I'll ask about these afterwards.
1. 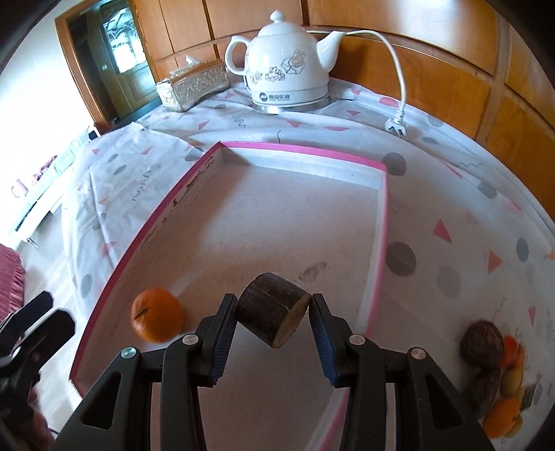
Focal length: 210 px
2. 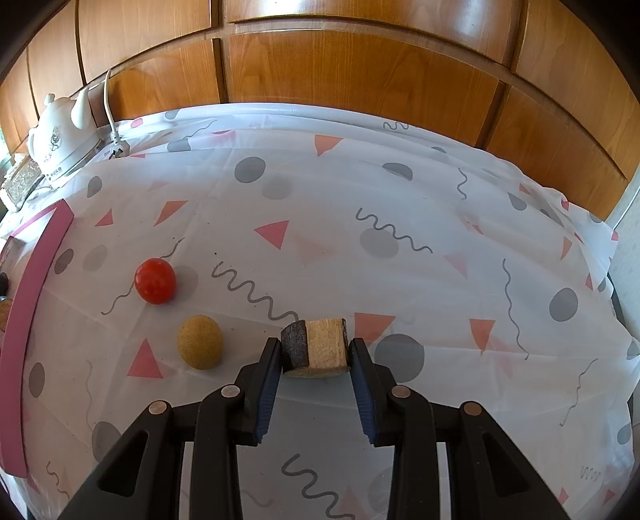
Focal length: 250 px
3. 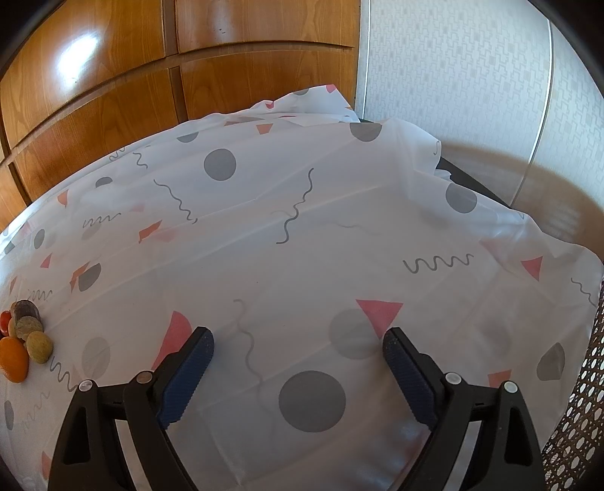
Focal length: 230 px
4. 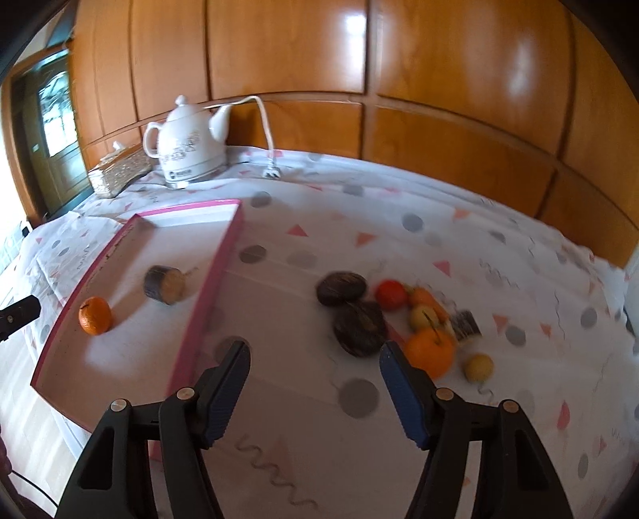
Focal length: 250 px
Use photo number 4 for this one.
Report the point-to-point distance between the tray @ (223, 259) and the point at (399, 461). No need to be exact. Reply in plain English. In the real scene, the tray @ (223, 259) and the point at (399, 461) are separated by 9 inches, point to point.
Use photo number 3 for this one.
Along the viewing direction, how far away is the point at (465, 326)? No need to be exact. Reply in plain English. The depth at the point at (465, 326) is 4 inches.
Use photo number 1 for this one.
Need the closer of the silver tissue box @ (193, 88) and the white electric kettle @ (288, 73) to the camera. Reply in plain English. Comparing the silver tissue box @ (193, 88) with the white electric kettle @ (288, 73), the nearer to the camera is the white electric kettle.
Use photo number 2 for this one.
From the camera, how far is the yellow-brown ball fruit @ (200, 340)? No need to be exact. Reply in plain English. In camera coordinates, the yellow-brown ball fruit @ (200, 340) has a depth of 4 inches.
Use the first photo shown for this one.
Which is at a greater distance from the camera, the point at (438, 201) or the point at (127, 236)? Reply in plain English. Looking at the point at (438, 201) and the point at (127, 236), the one further back is the point at (127, 236).
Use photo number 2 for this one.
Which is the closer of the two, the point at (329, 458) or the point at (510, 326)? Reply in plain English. Out of the point at (329, 458) and the point at (510, 326), closest to the camera is the point at (329, 458).
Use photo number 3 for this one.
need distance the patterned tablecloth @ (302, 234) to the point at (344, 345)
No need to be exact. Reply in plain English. The real-world distance between the patterned tablecloth @ (302, 234) and the point at (344, 345) is approximately 3 inches.
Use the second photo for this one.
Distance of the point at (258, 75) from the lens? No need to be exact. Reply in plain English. The photo places the point at (258, 75) at a depth of 10 inches.
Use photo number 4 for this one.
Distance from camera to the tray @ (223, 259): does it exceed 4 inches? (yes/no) Yes
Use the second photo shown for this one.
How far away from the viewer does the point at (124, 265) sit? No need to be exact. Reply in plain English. The depth at the point at (124, 265) is 6 inches.
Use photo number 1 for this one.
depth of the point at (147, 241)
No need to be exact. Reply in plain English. From where the picture was taken, the point at (147, 241) is about 7 inches away.
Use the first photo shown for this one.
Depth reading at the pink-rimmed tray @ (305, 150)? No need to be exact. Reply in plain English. Relative to the camera, the pink-rimmed tray @ (305, 150) sits at a depth of 8 inches.
